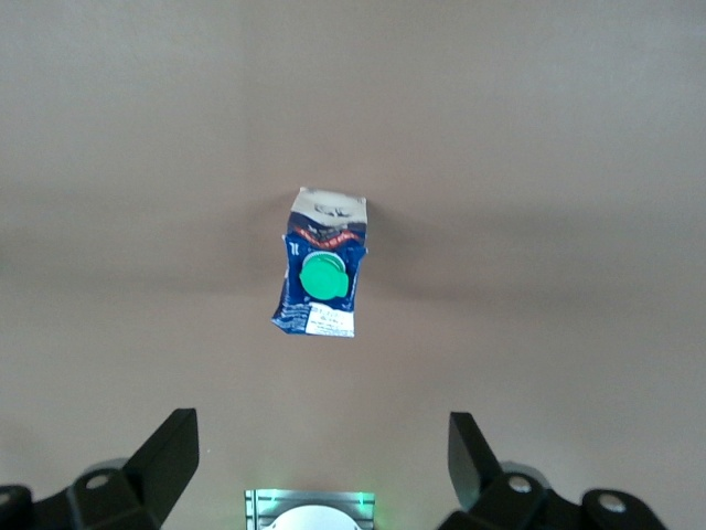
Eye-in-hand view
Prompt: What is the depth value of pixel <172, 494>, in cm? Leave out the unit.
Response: 12.9

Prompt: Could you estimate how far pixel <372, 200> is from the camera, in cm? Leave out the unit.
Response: 48.2

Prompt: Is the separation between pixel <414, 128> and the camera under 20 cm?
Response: No

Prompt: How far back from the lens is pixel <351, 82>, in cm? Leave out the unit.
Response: 43.8

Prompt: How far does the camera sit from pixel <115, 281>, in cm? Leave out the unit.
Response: 51.3

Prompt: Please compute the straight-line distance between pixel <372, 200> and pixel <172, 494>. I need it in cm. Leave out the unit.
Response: 38.8

